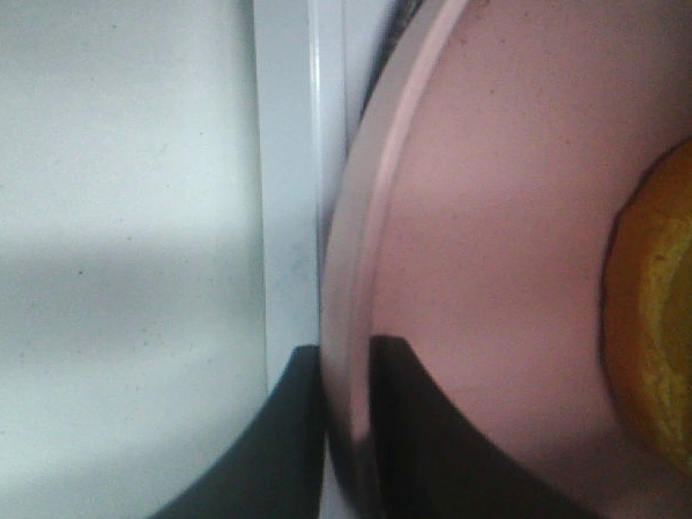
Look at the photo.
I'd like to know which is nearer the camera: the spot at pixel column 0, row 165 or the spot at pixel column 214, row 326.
the spot at pixel column 0, row 165
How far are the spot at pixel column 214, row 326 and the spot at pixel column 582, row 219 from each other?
approx. 0.102 meters
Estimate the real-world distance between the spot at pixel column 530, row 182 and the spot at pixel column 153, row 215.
approx. 0.093 meters
